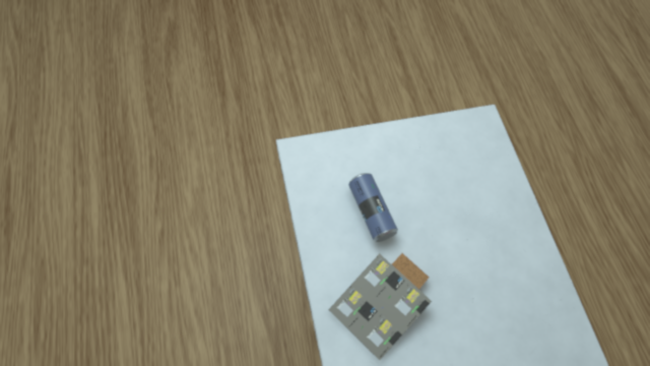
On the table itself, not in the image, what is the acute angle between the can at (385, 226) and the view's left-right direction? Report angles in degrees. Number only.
68

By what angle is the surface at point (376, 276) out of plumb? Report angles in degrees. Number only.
75

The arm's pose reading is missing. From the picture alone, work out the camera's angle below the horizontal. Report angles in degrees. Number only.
65

